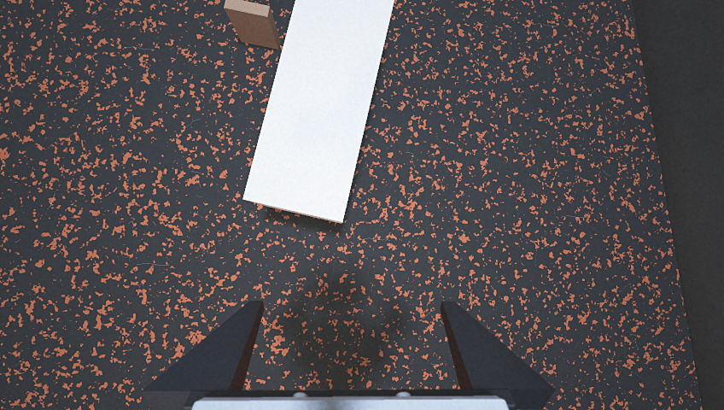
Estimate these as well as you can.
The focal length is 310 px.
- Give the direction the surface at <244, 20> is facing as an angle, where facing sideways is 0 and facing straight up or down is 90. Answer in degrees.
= 0
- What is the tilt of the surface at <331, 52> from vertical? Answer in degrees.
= 90
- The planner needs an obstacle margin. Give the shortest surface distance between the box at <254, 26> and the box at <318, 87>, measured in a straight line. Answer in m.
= 0.037
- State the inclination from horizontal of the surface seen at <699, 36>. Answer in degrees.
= 90
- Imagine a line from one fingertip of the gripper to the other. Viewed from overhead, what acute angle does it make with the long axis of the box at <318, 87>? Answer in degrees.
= 78
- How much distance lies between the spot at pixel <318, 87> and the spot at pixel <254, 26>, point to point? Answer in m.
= 0.143
